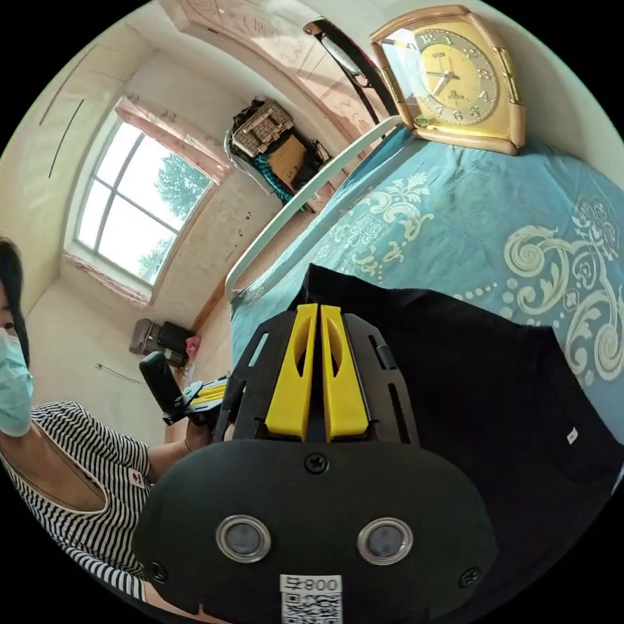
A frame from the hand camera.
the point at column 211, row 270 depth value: 270 centimeters
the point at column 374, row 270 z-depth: 33 centimeters
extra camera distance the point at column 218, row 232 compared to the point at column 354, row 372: 227 centimeters
